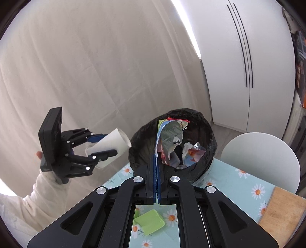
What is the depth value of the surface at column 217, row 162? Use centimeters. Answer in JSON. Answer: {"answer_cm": 36.9}
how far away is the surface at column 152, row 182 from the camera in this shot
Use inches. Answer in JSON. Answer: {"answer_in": 3.1}
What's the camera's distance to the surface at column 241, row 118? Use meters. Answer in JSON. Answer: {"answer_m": 1.041}
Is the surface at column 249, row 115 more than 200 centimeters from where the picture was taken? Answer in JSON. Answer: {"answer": false}
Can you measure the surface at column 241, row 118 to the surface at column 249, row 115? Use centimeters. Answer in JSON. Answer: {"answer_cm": 11.4}
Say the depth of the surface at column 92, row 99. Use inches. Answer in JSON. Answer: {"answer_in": 22.2}
